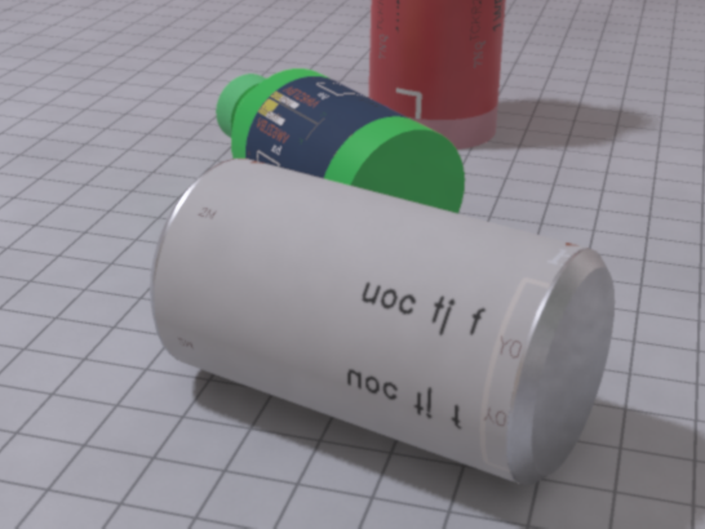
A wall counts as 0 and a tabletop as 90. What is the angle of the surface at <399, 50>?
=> 0 degrees.
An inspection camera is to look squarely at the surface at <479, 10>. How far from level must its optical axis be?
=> 0 degrees.
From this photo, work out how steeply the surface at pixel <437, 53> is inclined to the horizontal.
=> 90 degrees.
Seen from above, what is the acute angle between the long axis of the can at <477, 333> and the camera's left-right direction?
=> 31 degrees.
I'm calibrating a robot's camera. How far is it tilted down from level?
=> 27 degrees.
